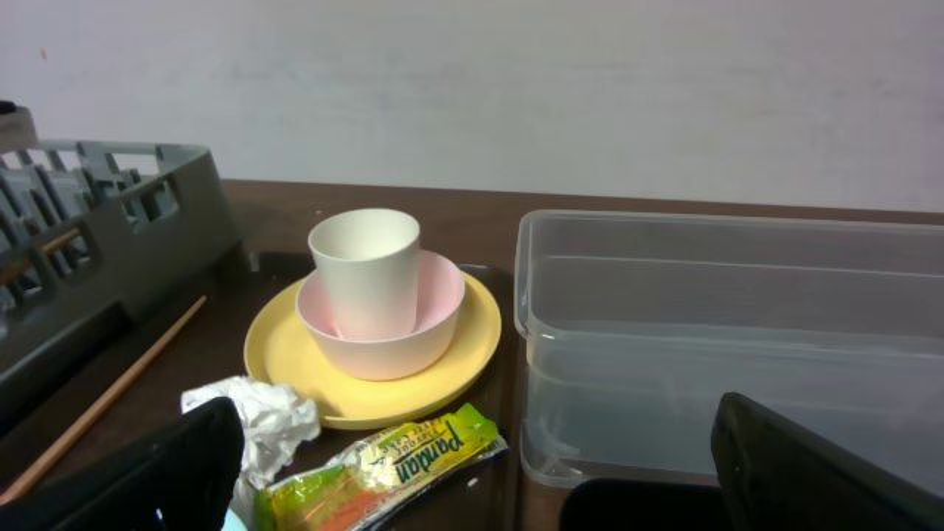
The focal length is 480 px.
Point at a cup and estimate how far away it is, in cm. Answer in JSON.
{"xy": [365, 241], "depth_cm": 34.8}
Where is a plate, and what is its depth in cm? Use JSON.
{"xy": [362, 404], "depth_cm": 30.8}
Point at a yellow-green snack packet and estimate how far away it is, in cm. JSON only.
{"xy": [342, 496], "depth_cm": 25.0}
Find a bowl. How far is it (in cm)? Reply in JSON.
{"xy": [391, 359], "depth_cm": 30.8}
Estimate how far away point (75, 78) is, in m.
0.628
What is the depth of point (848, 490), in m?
0.062
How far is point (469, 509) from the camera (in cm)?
24.7
